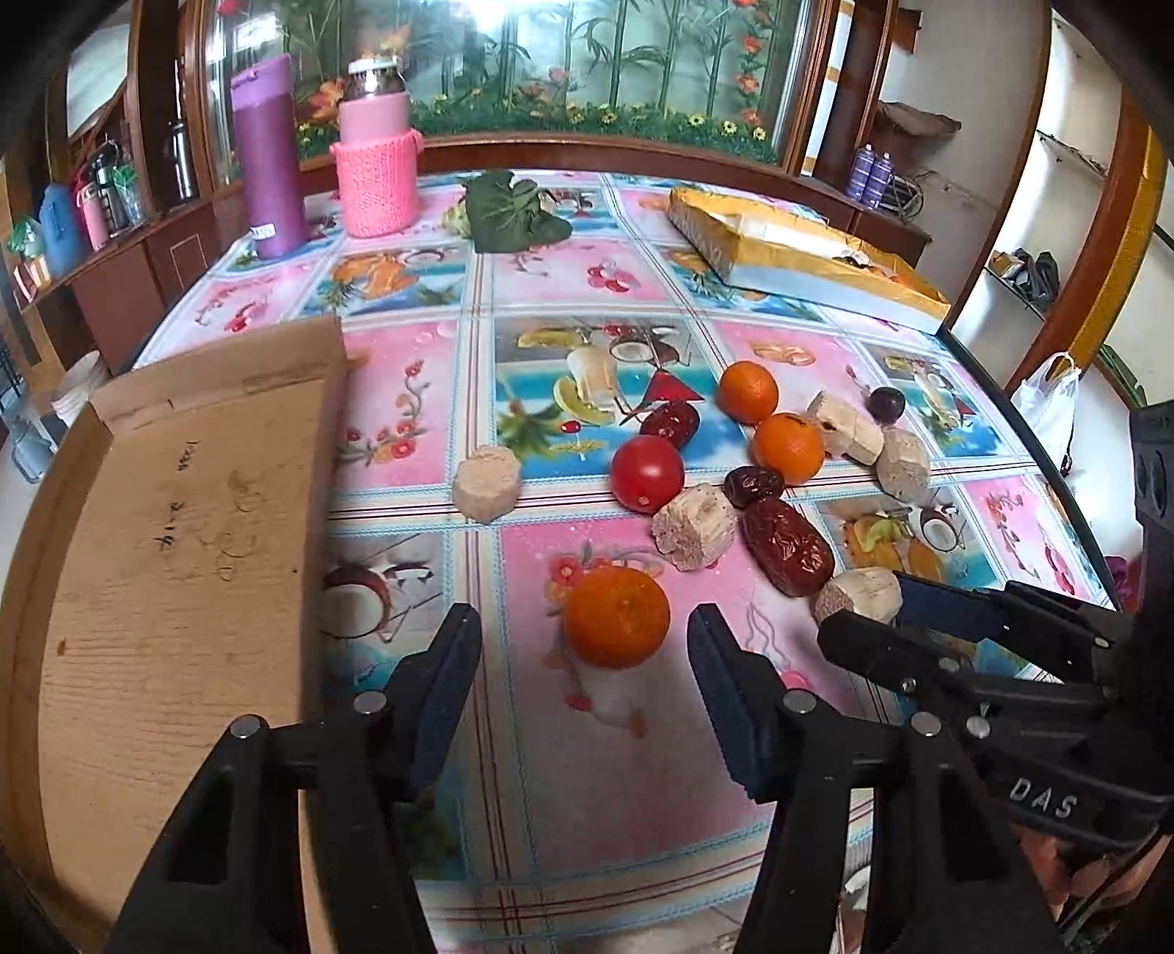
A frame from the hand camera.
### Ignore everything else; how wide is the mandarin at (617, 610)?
About 3.2cm

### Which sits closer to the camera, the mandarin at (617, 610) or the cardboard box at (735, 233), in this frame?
The mandarin

